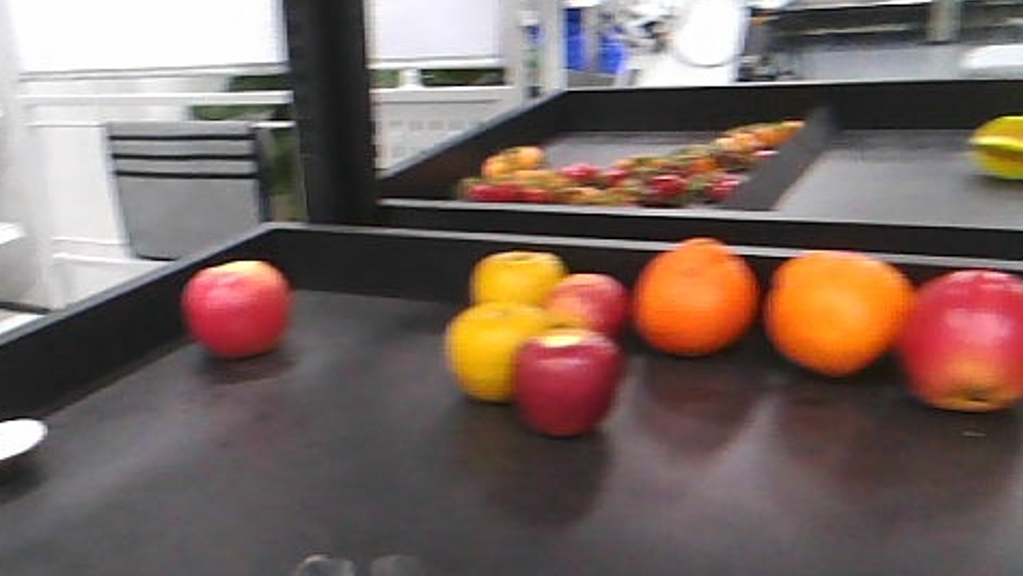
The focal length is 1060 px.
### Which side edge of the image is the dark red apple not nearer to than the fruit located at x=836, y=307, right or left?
Right

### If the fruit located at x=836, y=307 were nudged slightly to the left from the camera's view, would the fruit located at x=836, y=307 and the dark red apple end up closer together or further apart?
Closer together

